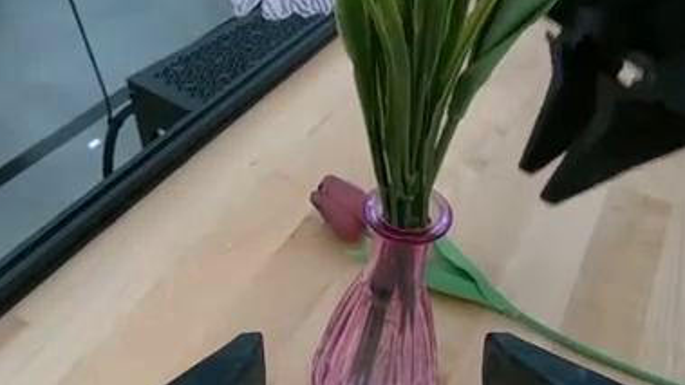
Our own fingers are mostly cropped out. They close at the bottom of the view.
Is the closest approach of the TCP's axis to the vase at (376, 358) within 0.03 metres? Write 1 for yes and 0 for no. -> 0
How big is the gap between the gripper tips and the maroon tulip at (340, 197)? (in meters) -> 0.311 metres
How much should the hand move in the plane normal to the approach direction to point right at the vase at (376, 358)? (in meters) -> 0.015 metres right / 0.083 metres down
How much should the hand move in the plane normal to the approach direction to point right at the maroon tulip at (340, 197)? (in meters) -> 0.001 metres right / 0.040 metres down
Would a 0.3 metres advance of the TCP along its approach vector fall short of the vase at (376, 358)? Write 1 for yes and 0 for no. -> 0
